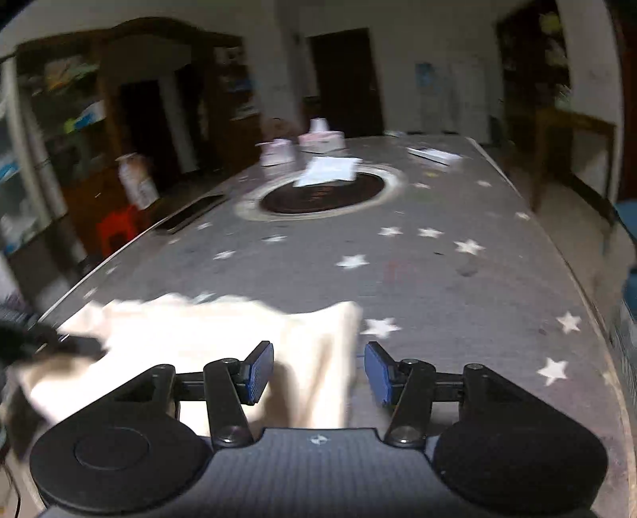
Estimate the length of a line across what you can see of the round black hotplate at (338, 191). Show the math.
Actual span ≈ 22.4 cm
Edge pixels: (259, 204), (384, 185)
Apparent span = √((384 − 259)² + (204 − 185)²) = 126 px
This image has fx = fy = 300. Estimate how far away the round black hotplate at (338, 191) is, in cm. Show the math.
Distance from the camera = focal length × actual span / apparent span = 300 × 22.4 / 126 = 53.3 cm
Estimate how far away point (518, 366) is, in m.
0.15
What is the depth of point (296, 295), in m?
0.26
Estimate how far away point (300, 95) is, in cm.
380.6
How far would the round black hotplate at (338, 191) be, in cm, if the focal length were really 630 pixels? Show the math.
Distance from the camera = focal length × actual span / apparent span = 630 × 22.4 / 126 = 112.0 cm
